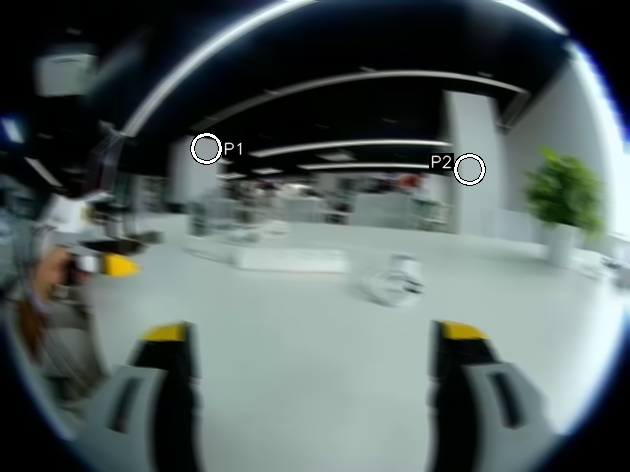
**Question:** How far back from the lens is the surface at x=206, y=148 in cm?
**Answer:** about 467.4 centimeters

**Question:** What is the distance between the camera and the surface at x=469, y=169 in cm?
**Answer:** about 218.6 centimeters

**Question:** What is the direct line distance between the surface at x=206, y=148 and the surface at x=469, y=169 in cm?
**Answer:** about 579.4 centimeters

